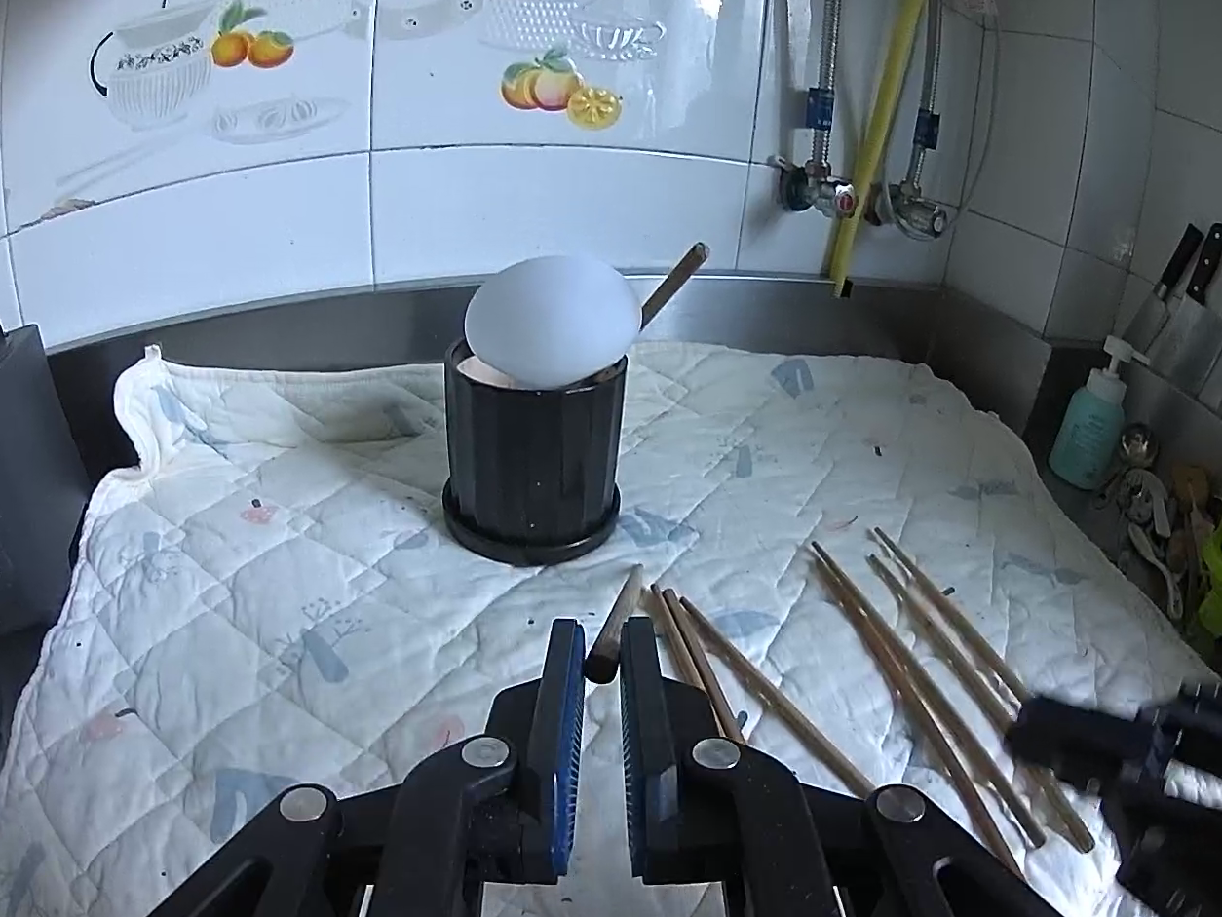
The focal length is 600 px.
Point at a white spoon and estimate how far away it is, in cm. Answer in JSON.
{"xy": [553, 322], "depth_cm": 23.5}
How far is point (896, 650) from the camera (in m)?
0.301
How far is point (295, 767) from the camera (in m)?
0.218
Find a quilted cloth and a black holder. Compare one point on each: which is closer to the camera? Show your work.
Quilted cloth: pixel (236, 599), depth: about 29.5 cm
Black holder: pixel (532, 473), depth: about 32.6 cm
Compare the depths: 29.5 < 32.6
Closer: quilted cloth
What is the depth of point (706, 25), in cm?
40.6
